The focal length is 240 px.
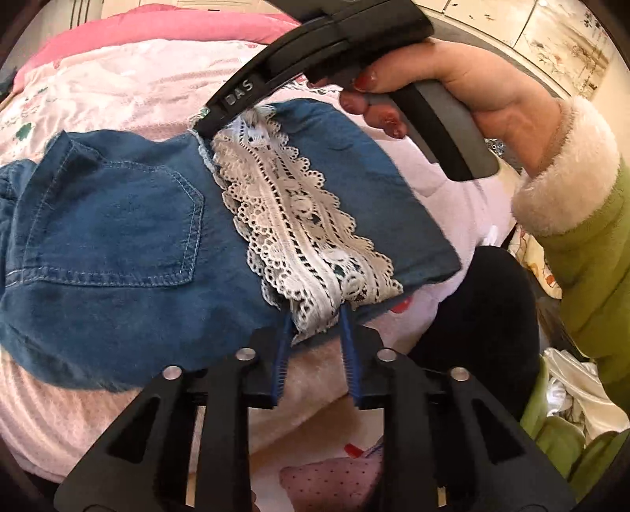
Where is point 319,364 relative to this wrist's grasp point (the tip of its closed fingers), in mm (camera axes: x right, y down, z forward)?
(4, 32, 4)

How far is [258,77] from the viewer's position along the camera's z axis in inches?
3.85

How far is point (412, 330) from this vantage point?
176 millimetres

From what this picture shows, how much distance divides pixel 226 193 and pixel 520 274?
313 millimetres

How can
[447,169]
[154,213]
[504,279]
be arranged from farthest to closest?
[504,279] > [447,169] > [154,213]

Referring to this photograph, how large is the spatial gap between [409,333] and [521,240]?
0.64 m

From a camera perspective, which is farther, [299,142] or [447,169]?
[299,142]

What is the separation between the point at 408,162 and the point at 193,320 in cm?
29.9

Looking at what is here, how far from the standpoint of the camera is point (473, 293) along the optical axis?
0.642 feet

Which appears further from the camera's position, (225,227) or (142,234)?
(225,227)

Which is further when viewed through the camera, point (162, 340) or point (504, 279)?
point (504, 279)

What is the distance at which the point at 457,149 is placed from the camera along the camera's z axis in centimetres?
12.7

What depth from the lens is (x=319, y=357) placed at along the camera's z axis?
0.14 m

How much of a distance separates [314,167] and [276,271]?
3.82 inches

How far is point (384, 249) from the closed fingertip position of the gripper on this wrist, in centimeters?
6.7

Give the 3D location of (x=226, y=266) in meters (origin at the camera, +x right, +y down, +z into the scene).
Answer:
(-0.046, 0.007, 0.122)

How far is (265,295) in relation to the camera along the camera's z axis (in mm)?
121

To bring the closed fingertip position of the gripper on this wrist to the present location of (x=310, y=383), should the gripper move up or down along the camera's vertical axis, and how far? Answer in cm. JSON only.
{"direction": "down", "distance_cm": 4.1}

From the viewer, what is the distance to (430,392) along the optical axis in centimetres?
6.0

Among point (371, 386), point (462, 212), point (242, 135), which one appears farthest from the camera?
point (462, 212)

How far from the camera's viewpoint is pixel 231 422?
49mm

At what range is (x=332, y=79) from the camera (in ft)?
0.40

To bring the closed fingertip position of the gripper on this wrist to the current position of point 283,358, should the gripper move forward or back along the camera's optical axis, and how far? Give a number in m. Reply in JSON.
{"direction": "back", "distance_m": 0.047}

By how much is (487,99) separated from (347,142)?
0.13 m

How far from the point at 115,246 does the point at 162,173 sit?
0.07m

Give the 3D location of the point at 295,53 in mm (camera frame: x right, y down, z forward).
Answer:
(-8, -95, 87)

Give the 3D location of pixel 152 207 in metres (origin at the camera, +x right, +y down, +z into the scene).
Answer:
(-0.095, -0.026, 0.119)
